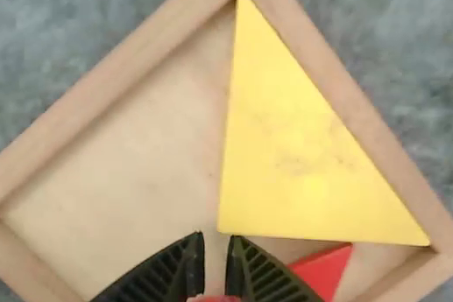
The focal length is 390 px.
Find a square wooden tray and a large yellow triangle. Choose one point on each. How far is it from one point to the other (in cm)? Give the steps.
Square wooden tray: pixel (71, 113), depth ≈ 11.5 cm
Large yellow triangle: pixel (289, 166), depth ≈ 12.0 cm
Gap across the image ≈ 6.6 cm
Depth gap = 12.0 - 11.5 = 0.5 cm
Total distance = sqrt(gap across the image^2 + depth gap^2) = sqrt(6.6^2 + 0.5^2) = 6.6 cm
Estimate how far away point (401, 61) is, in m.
0.123
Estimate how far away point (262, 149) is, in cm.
11.9
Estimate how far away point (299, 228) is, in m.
0.125
